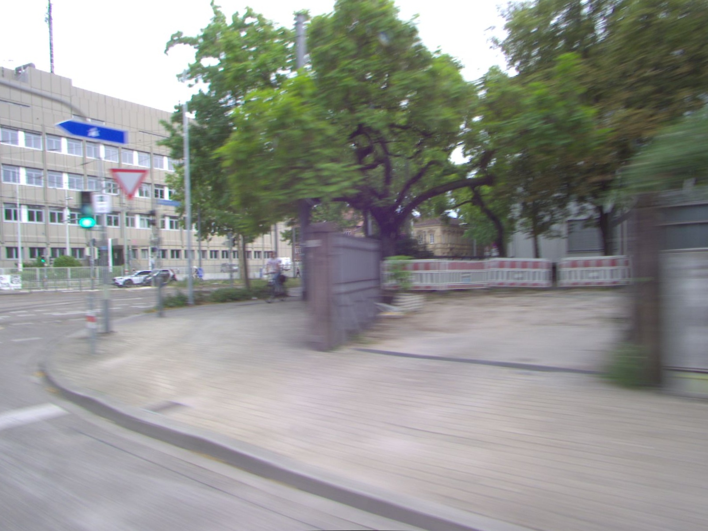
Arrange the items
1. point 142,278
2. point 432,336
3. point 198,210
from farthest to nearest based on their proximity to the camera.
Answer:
point 198,210 > point 142,278 > point 432,336

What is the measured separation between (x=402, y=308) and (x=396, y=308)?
0.14m

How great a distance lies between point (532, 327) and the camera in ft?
26.8

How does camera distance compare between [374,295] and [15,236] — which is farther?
[15,236]

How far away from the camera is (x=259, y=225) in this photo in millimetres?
12454

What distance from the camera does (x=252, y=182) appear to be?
10712 mm

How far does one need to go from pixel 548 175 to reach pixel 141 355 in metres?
18.9

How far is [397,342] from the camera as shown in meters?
7.40

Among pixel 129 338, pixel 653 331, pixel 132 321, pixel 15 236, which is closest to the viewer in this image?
pixel 653 331

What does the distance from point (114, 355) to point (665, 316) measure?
25.8 feet

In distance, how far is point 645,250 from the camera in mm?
4502

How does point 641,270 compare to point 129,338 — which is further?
point 129,338

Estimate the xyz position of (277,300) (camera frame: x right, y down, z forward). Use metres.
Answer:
(-3.04, 1.36, 17.29)

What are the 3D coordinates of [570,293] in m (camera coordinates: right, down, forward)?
(6.61, 0.81, 13.22)

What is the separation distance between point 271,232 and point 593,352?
30.7 feet

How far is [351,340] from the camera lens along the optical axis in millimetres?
7332

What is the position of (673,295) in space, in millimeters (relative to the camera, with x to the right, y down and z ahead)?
(3322, 303, 4491)

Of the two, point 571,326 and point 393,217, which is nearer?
point 571,326

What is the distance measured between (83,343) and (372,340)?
5.61 meters

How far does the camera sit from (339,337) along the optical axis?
6.81 meters

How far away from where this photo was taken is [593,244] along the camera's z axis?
31675 millimetres

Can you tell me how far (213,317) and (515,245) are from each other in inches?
1142

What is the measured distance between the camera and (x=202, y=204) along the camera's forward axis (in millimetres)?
39614
